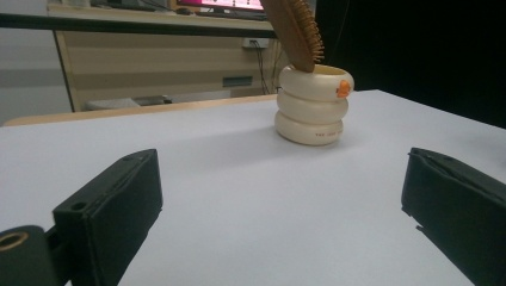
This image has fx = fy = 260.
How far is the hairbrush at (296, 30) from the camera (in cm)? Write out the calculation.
Physical size ≈ 4.5 cm
Opposite edges: (279, 39), (314, 22)
Apparent size = √((314 − 279)² + (39 − 22)²) = 39 px
Depth = focal length × physical size / apparent size = 260 × 4.5 / 39 = 30.0 cm
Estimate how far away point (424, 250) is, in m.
0.21
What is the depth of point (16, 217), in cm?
20.3
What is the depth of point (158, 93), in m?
1.47
